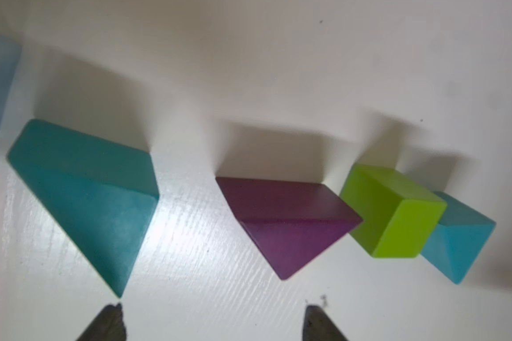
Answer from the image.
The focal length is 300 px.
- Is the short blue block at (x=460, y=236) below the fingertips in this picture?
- No.
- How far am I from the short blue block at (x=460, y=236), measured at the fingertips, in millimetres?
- I'd put it at 135 mm.
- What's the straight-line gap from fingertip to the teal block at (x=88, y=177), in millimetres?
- Distance is 58 mm.
